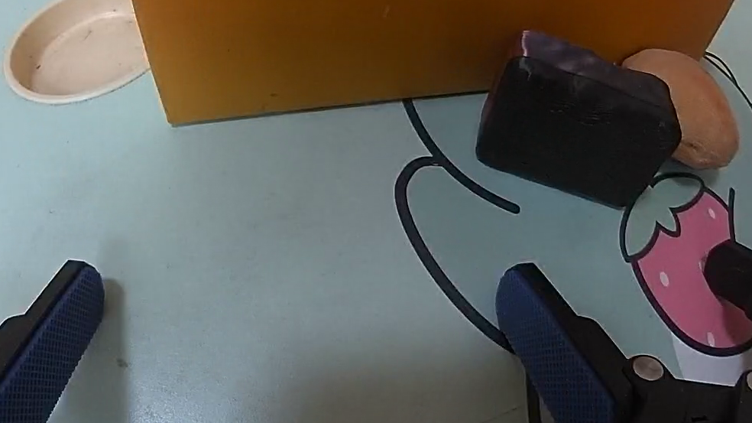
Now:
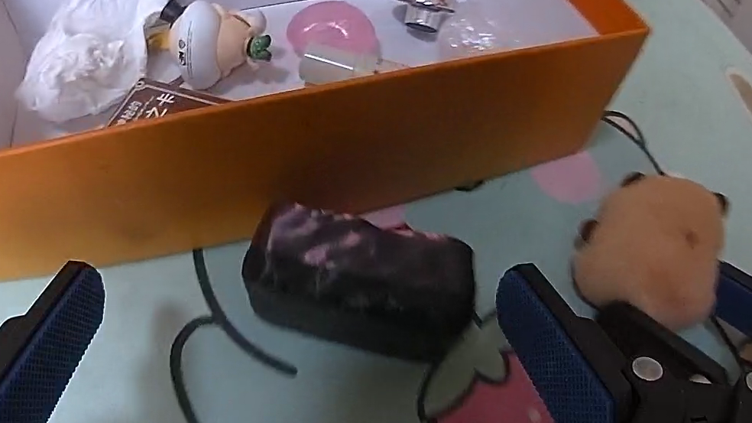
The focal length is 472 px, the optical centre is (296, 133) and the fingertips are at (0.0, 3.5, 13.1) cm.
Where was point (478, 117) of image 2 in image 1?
out of view
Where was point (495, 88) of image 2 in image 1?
out of view
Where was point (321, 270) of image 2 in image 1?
[576, 76]
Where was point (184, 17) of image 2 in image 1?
out of view
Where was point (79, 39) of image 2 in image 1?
out of view
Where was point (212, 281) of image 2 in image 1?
[427, 127]
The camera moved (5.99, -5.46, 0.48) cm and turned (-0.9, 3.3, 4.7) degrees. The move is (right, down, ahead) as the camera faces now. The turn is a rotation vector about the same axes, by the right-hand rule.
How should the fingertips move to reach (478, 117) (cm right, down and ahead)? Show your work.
In image 1: out of view, so can't triangulate
Estimated depth: about 13.1 cm
Right of the camera: about 5.3 cm
Down from the camera: about -0.5 cm
Offset = (right, down, depth) - fingertips = (5.3, -0.5, 13.1) - (0.0, 3.5, 13.1) = (5.3, -4.0, 0.0) cm
Between the fingers? no
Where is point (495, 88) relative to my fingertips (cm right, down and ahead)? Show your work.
In image 1: out of view, so can't triangulate
Estimated depth: about 12.1 cm
Right of the camera: about 5.5 cm
Down from the camera: about -1.2 cm
Offset = (right, down, depth) - fingertips = (5.5, -1.2, 12.1) - (0.0, 3.5, 13.1) = (5.5, -4.7, -1.0) cm
Between the fingers? no
